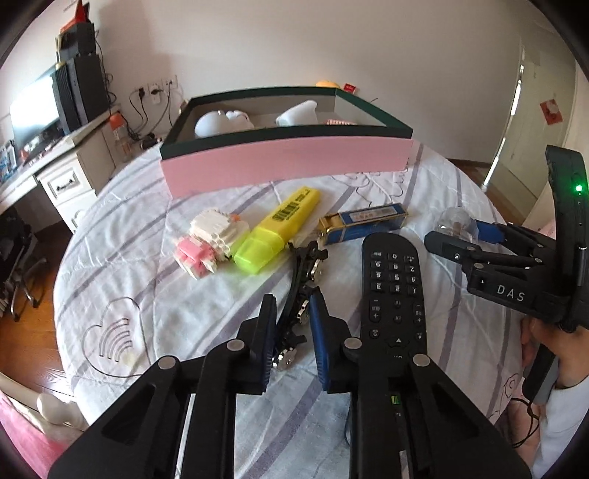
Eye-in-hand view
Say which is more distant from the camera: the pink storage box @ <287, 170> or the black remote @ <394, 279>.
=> the pink storage box
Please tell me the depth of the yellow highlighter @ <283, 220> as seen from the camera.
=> 17 centimetres
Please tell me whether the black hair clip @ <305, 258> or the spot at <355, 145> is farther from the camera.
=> the spot at <355, 145>
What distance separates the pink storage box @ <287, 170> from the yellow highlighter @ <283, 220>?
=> 8 centimetres
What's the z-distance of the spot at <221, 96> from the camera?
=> 33 centimetres
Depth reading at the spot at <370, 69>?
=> 107 centimetres
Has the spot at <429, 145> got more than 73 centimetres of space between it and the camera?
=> yes
